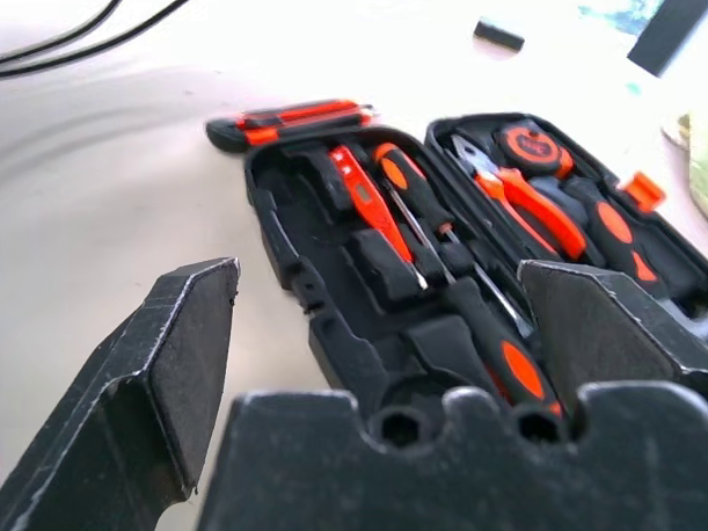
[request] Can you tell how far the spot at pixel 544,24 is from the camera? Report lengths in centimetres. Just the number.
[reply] 64.8
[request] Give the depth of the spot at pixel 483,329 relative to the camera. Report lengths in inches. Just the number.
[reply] 9.8
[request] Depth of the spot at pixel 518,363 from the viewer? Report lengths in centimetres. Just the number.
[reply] 23.9
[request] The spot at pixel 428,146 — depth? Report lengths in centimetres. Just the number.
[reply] 35.4
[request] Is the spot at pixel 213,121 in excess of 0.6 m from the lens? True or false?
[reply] False
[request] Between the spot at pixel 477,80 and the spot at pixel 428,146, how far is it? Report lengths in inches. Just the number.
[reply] 7.1
